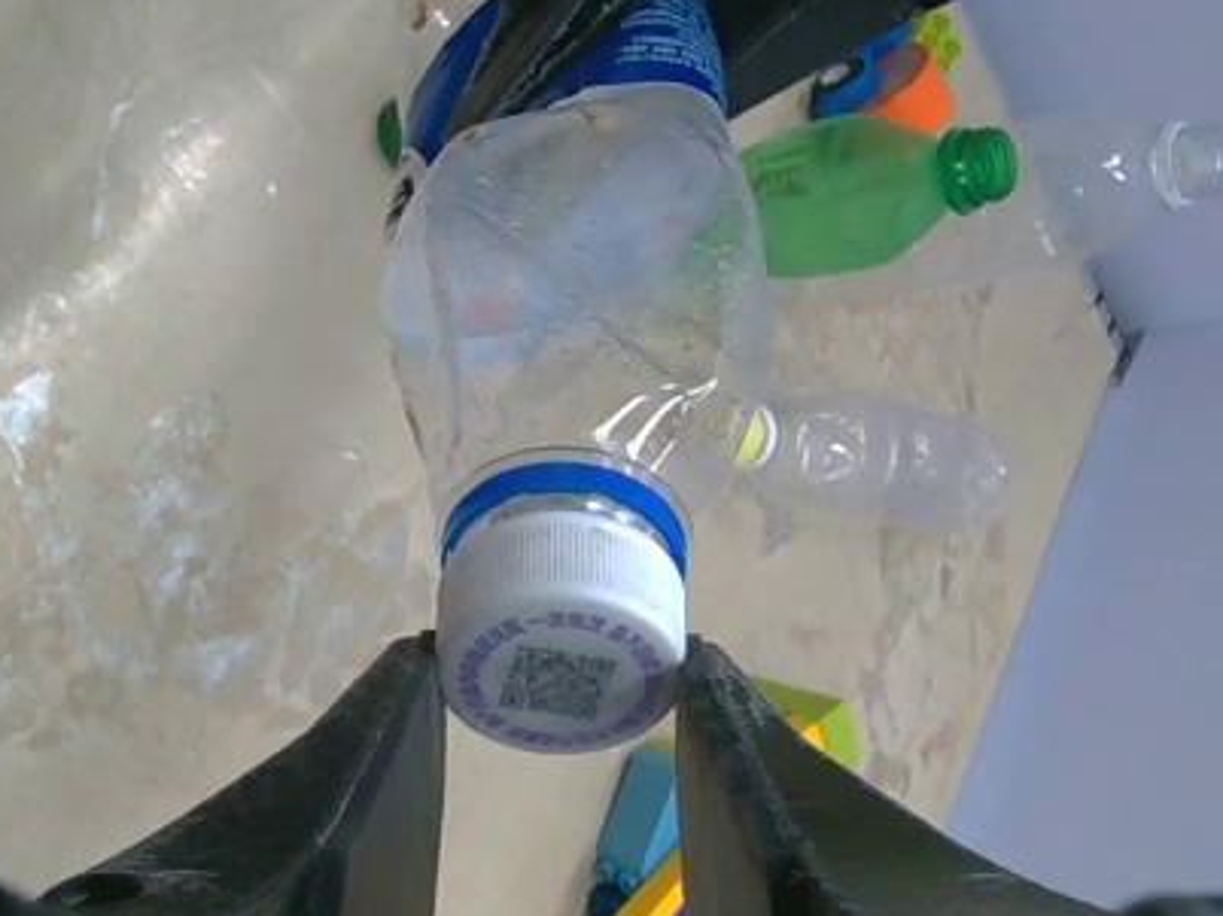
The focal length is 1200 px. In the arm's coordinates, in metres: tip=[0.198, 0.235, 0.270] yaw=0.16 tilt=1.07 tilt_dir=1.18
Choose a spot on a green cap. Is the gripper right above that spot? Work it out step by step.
Green cap: pixel (978, 159)
Going straight down, the gripper lands at: (560, 670)
Error right in the picture ≈ 0.303 m
Error up in the picture ≈ 0.141 m
Picture right, in the arm's axes = (cos(yaw), sin(yaw)) = (cos(0.16), sin(0.16)) = (0.987, 0.159)
Picture up, in the arm's axes = (-sin(yaw), cos(yaw)) = (-0.159, 0.987)
Move = error right · picture right + error up · picture up = 0.303 · (0.987, 0.159) + 0.141 · (-0.159, 0.987) = (0.277, 0.187) m
New position = tip + move = (0.198, 0.235) + (0.277, 0.187) = (0.475, 0.422) m
Length of the move = √(0.277² + 0.187²) = 0.334 m
Lined up (within 0.02 m)? 0.334 ≥ 0.02, so no
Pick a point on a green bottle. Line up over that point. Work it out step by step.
Green bottle: pixel (856, 187)
Going straight down, the gripper lands at: (560, 670)
Error right in the picture ≈ 0.289 m
Error up in the picture ≈ 0.137 m
Picture right, in the arm's axes = (cos(yaw), sin(yaw)) = (cos(0.16), sin(0.16)) = (0.987, 0.159)
Picture up, in the arm's axes = (-sin(yaw), cos(yaw)) = (-0.159, 0.987)
Move = error right · picture right + error up · picture up = 0.289 · (0.987, 0.159) + 0.137 · (-0.159, 0.987) = (0.263, 0.181) m
New position = tip + move = (0.198, 0.235) + (0.263, 0.181) = (0.461, 0.416) m
Length of the move = √(0.263² + 0.181²) = 0.319 m
Lined up before moving (within 0.02 m)? 0.319 ≥ 0.02, so no
